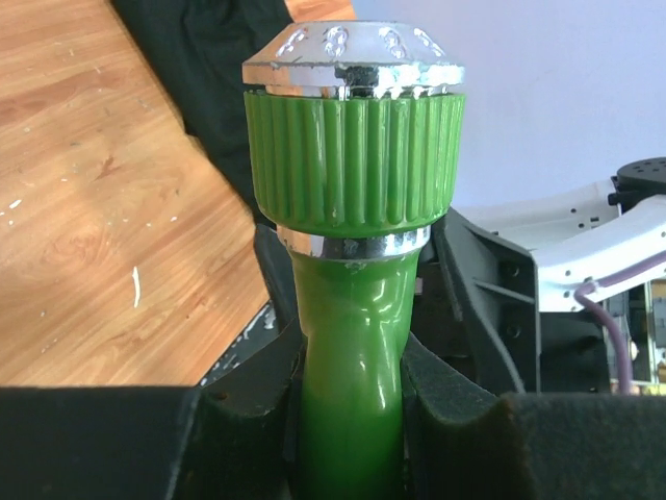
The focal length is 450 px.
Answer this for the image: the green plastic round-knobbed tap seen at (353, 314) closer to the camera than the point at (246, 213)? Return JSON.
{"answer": true}
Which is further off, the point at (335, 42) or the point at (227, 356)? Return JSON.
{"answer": "point at (227, 356)"}
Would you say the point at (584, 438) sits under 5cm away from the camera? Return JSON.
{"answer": true}
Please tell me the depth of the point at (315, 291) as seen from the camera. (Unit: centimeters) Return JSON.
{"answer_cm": 8.5}
